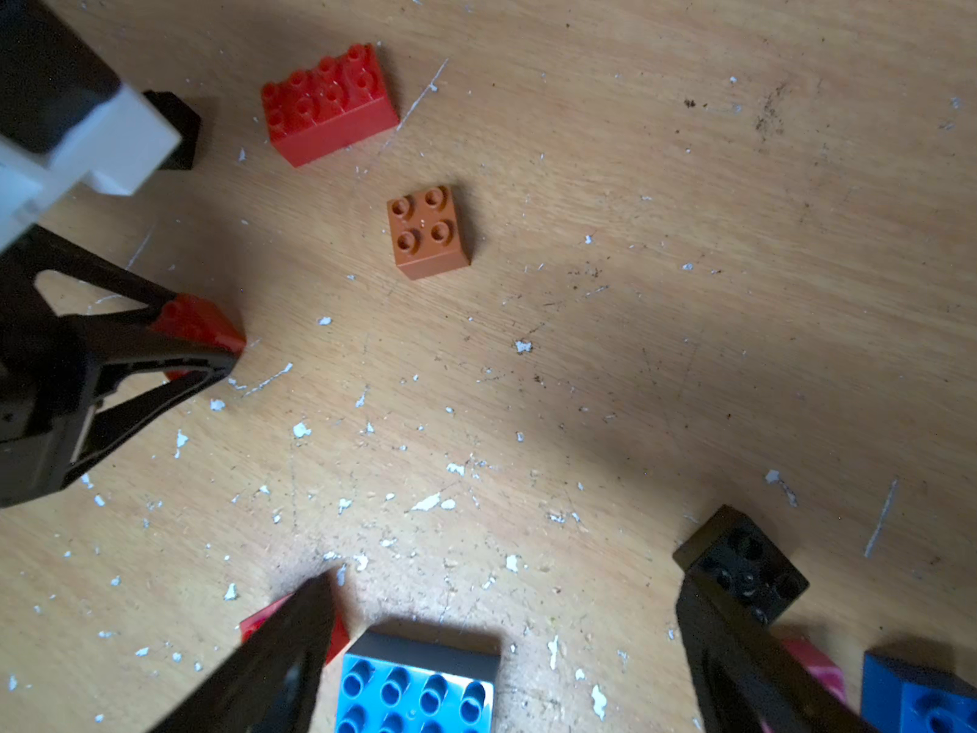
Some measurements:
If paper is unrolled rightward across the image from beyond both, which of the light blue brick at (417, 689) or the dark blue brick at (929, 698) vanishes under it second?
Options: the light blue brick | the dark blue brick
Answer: the dark blue brick
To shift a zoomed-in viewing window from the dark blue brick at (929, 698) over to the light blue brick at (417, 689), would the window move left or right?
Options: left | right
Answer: left
